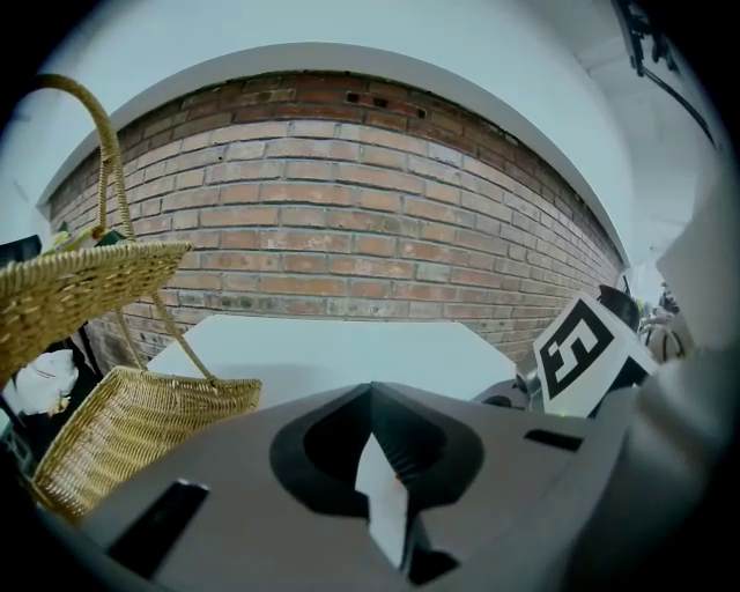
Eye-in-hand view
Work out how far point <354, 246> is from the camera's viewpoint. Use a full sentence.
In this image, the depth of point <354, 246> is roughly 17.5 in.
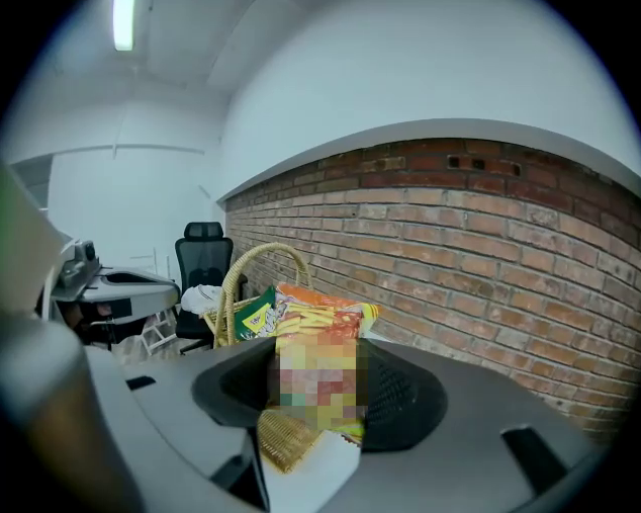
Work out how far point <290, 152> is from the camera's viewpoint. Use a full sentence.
In this image, the depth of point <290, 152> is roughly 24.2 in.
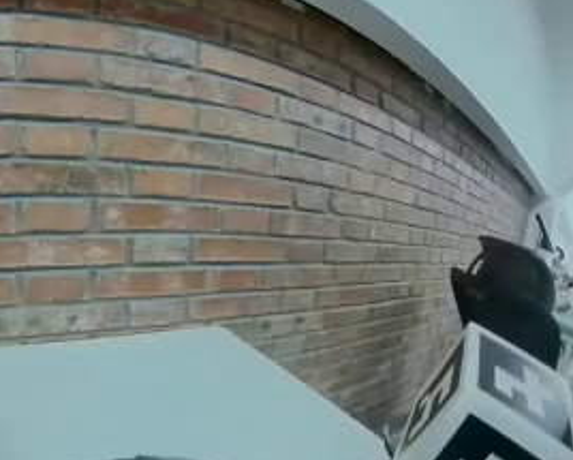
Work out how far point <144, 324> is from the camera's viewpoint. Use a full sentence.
In this image, the depth of point <144, 324> is roughly 21.0 in.
